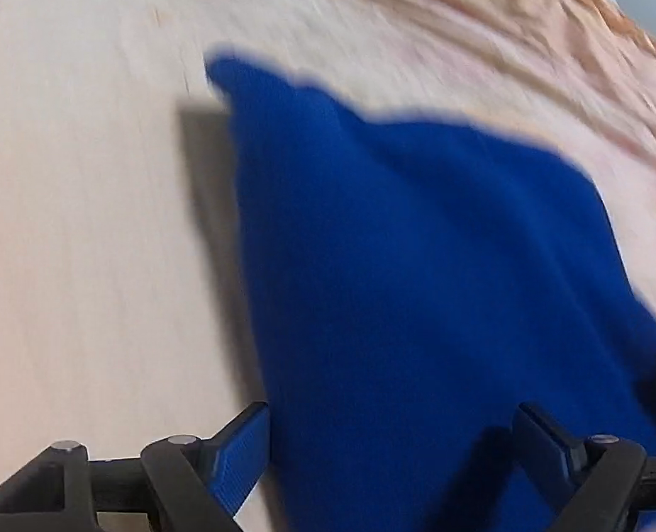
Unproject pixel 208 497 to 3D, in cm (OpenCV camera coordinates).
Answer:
(-2.0, 3.6, 7.7)

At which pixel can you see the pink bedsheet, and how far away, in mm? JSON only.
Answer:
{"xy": [11, 204], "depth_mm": 186}

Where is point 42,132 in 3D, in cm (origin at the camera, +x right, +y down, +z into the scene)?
(-14.0, -6.4, 22.5)

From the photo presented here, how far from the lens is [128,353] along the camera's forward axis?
0.16m

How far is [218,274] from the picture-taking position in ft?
0.64

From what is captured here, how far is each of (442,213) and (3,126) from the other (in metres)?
0.21

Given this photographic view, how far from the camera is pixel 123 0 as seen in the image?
0.38 metres

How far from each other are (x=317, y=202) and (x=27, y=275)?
0.11m

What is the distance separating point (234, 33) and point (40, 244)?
27.0cm

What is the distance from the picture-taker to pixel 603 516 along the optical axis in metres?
0.06

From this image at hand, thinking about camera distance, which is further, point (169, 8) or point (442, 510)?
point (169, 8)

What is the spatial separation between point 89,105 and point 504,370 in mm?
238

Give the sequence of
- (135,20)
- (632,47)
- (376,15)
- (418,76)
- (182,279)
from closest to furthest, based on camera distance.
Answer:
(182,279) < (135,20) < (418,76) < (376,15) < (632,47)

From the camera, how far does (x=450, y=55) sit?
1.635ft

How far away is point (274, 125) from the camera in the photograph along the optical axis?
19.9 cm

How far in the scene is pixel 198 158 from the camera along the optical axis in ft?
0.81

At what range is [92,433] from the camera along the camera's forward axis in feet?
0.44

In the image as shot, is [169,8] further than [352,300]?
Yes
